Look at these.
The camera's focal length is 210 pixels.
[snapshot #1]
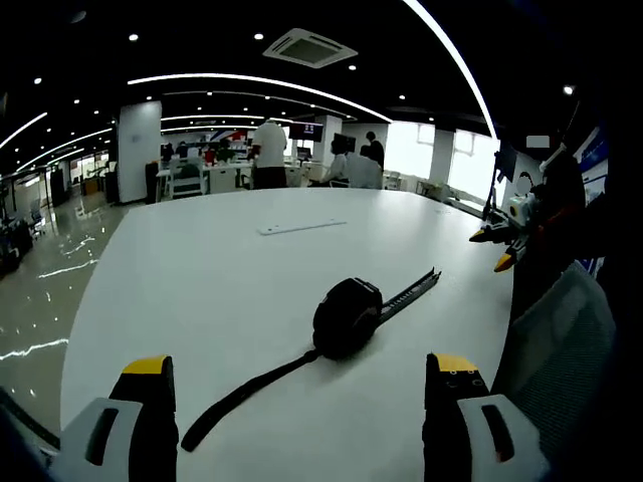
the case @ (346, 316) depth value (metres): 0.22
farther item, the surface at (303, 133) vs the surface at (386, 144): surface at (386, 144)
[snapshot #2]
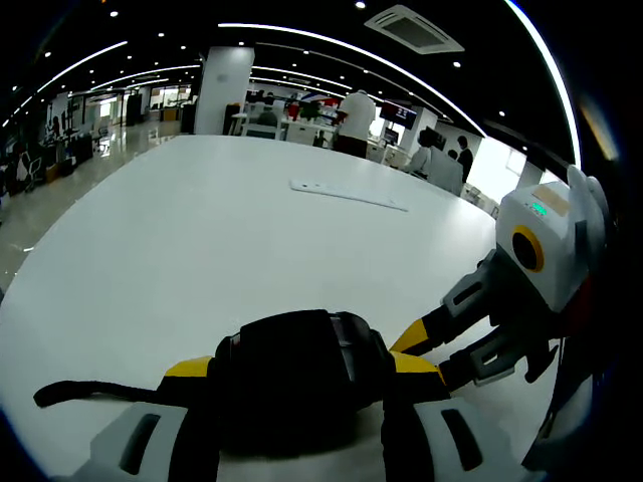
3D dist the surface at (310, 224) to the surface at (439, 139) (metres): 3.77
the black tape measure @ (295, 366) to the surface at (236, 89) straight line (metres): 5.77
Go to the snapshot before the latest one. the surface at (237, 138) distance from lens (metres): 5.39
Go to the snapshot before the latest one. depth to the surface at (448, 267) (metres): 0.50
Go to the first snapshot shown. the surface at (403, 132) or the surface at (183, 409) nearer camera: surface at (183, 409)
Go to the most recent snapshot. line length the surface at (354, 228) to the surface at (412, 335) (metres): 0.21
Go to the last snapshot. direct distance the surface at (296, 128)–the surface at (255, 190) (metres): 3.00
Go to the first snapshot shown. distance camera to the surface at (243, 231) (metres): 0.57
